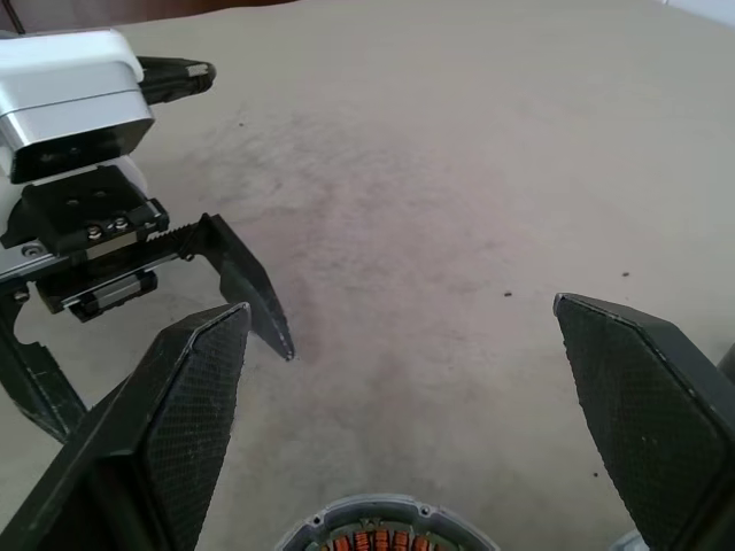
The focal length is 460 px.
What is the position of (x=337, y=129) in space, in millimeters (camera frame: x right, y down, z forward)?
(-20, -122, 372)

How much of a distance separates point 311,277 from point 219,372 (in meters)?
0.17

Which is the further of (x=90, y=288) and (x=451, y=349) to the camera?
(x=451, y=349)

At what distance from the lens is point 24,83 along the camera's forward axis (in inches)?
4.49

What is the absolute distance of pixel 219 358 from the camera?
8.4cm

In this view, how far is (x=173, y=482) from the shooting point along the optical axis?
0.06 meters

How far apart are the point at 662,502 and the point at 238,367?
77 mm

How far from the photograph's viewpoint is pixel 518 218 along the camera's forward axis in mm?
291

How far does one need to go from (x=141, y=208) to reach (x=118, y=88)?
48 mm

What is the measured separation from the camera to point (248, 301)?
203mm

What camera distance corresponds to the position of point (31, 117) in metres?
0.11

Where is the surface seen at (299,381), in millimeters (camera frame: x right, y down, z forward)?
(-29, 49, 211)

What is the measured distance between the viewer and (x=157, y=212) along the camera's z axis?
0.17m

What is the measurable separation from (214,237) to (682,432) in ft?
0.60

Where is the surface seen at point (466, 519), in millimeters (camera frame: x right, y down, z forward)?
(39, 91, 169)

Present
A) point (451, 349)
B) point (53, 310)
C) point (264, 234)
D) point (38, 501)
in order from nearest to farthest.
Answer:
point (38, 501), point (53, 310), point (451, 349), point (264, 234)

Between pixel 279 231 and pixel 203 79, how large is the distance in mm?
124

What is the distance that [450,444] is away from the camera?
189mm

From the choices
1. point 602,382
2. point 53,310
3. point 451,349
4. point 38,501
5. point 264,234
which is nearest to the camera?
point 38,501

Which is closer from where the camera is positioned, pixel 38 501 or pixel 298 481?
pixel 38 501

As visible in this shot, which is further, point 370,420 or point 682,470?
point 370,420

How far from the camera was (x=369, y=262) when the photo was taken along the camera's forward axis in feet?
0.87

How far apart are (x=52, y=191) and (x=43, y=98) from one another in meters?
0.05
